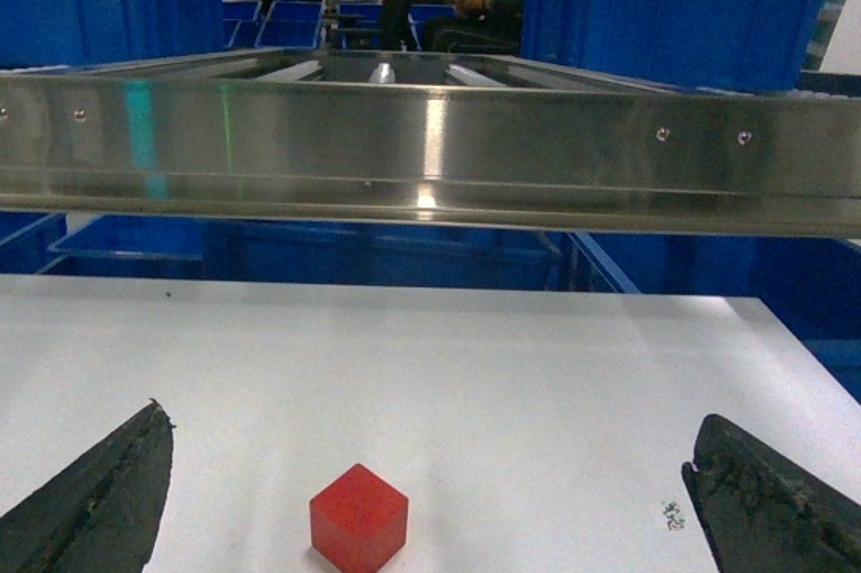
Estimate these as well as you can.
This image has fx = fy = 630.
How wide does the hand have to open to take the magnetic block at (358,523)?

0.047 m

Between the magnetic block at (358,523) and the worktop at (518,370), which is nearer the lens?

The magnetic block

